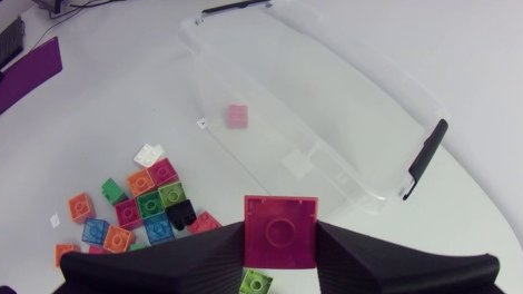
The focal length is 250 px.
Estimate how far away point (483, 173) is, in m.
0.446
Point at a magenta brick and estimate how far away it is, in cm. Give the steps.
Position in the image: (280, 229)
Endpoints: (279, 269), (281, 196)
Apparent span = √((281 − 279)² + (269 − 196)²) = 73 px
True span ≈ 3.1 cm
Distance = focal length × true span ÷ apparent span = 250 × 3.1 ÷ 73 = 10.6 cm
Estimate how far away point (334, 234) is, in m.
0.081
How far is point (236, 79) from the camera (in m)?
0.201
